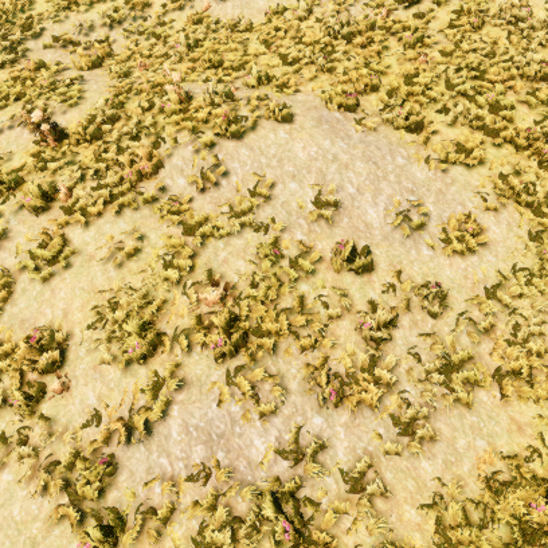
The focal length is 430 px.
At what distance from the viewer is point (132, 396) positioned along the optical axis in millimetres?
6012

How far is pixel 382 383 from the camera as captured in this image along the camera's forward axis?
6.26 metres

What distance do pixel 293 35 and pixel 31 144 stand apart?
658 cm

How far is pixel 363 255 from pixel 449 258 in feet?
4.94

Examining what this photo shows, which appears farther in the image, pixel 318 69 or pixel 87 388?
pixel 318 69

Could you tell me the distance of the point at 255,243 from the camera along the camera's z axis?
23.2 feet

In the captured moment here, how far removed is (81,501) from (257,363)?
2.69 metres

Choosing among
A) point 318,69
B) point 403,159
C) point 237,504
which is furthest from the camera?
point 318,69

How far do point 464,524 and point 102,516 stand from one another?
4294mm

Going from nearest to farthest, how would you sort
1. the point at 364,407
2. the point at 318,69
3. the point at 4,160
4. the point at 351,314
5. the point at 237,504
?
the point at 237,504 < the point at 364,407 < the point at 351,314 < the point at 4,160 < the point at 318,69

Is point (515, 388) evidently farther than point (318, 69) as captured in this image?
No

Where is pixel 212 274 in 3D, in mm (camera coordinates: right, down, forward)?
(-960, -24, 6797)

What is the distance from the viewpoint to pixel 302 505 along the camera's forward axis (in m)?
5.58

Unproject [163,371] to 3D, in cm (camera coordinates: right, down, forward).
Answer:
(-151, 129, 607)

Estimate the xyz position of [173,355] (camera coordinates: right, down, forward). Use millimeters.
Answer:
(-1398, 1096, 6176)

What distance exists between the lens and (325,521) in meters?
5.44

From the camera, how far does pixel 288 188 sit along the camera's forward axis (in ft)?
24.6

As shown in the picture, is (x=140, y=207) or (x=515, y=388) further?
(x=140, y=207)

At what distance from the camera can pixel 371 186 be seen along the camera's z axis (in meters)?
7.53

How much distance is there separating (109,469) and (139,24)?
11.6 metres

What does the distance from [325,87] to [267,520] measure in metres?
7.94

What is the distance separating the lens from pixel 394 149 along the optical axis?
26.5ft

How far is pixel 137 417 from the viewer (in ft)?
18.7
